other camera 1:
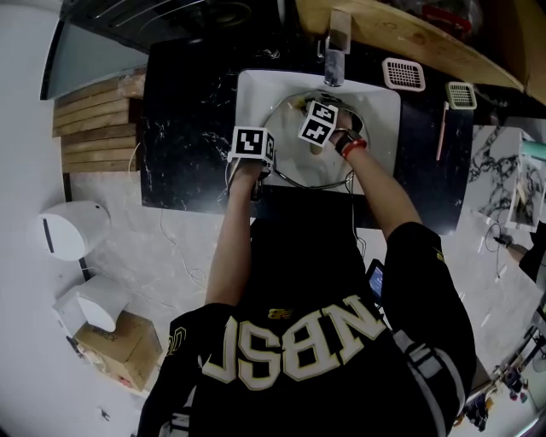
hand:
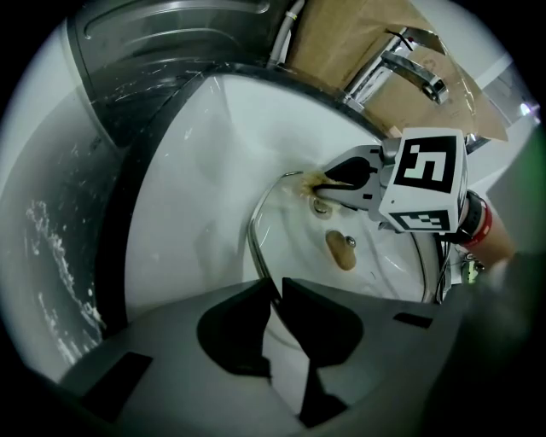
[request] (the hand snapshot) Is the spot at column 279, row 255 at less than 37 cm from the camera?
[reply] yes
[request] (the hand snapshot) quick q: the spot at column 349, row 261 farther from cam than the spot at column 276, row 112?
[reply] yes
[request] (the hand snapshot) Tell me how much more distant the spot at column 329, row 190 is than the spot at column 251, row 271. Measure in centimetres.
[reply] I'd say 5.5 cm.
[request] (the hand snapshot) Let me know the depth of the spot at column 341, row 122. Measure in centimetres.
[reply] 16.7 cm, roughly.
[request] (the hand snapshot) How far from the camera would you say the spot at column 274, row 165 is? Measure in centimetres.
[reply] 22.6 cm or so.
